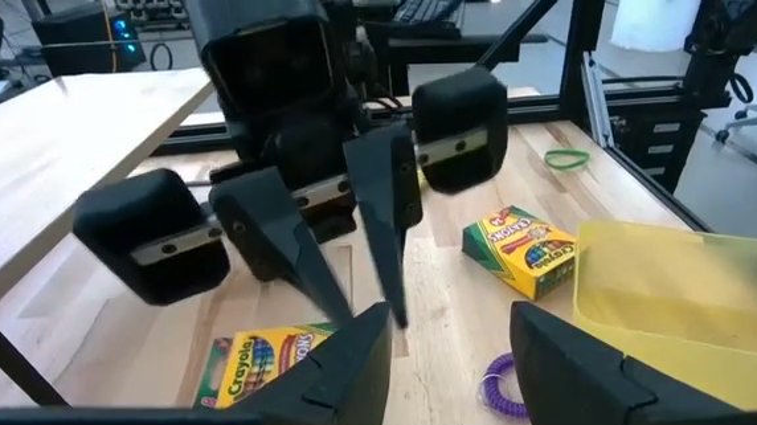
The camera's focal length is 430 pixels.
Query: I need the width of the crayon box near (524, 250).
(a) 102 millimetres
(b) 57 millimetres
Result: (a)
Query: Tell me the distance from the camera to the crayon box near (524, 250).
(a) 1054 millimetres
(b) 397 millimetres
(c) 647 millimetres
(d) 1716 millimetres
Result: (b)
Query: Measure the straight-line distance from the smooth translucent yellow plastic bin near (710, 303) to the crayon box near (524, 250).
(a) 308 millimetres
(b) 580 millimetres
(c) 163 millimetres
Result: (c)
